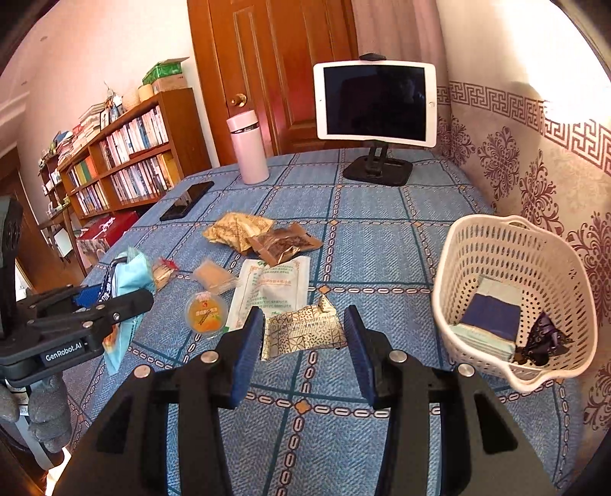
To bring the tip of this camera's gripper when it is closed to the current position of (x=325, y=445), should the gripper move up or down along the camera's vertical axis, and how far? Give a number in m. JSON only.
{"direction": "down", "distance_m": 0.107}

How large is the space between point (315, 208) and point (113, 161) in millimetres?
1472

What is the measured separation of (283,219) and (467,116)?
0.434 metres

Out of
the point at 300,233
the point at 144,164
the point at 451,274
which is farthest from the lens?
the point at 144,164

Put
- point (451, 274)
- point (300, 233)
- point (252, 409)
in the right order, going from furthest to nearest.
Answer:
point (300, 233) > point (451, 274) > point (252, 409)

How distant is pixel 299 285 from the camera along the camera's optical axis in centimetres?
23.7

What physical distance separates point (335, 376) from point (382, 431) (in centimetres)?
6.3

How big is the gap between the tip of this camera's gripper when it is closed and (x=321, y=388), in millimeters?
86

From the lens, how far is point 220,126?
1.019 metres

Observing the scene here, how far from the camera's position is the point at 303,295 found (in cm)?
22.8

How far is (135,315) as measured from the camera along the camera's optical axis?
135mm

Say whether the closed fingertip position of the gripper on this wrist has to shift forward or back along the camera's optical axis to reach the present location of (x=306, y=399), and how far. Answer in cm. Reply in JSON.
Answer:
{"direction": "forward", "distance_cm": 3.3}

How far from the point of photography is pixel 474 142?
354 mm

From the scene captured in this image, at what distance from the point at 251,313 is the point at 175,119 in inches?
43.48

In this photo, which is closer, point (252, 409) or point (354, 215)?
point (252, 409)

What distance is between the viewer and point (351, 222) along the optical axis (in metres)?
0.337

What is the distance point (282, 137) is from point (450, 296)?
104.4 cm

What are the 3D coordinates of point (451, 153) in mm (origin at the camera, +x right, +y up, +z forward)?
(355, 238, 450)

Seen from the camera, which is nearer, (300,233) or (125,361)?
(125,361)

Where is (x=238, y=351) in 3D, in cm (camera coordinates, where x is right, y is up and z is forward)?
(-2.5, -3.8, 8.0)

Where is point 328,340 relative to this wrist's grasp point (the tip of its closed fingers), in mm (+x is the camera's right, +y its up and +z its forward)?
(11, -9, -17)

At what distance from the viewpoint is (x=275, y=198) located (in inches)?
16.98

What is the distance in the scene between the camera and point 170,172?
0.988 m

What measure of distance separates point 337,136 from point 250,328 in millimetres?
430

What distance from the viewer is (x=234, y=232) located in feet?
1.023

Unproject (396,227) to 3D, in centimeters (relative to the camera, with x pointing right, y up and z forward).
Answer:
(13.0, 3.4, 31.2)

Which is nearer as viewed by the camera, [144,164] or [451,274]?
[451,274]
